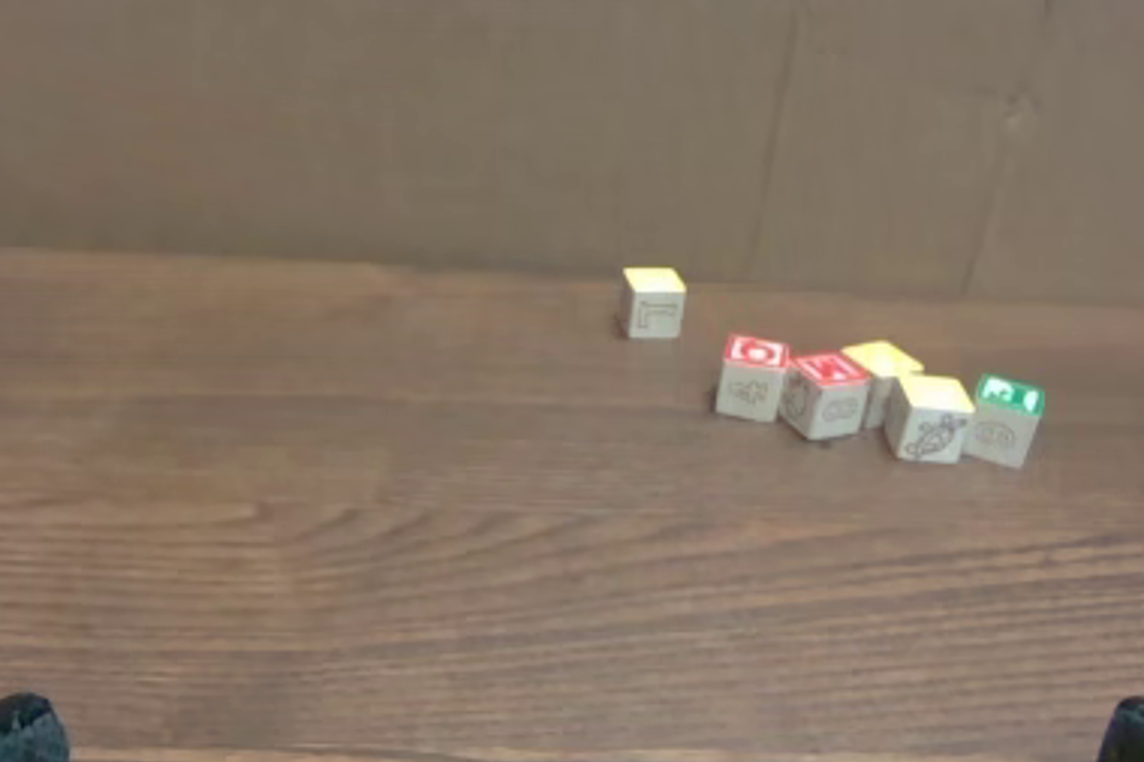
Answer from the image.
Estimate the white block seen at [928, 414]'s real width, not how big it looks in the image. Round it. ~4 cm
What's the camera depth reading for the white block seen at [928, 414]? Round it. ~45 cm
